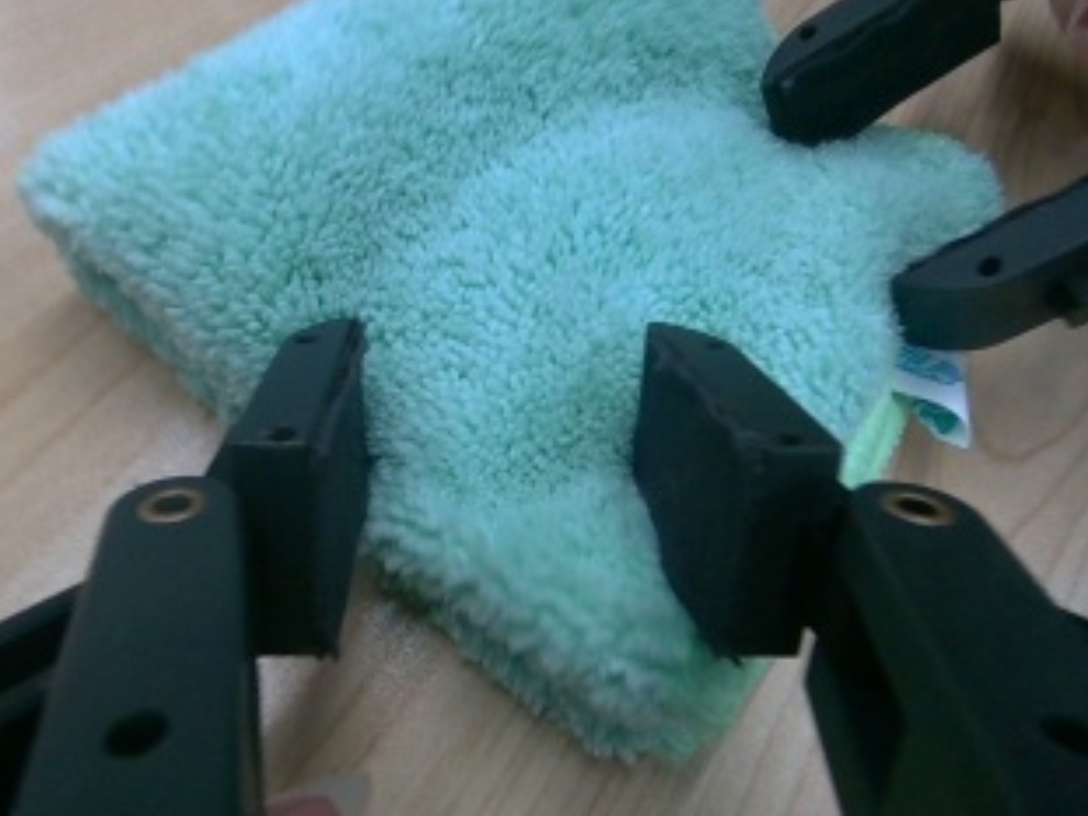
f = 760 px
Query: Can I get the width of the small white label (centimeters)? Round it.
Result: 1
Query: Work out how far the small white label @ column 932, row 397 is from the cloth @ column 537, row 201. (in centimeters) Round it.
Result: 7
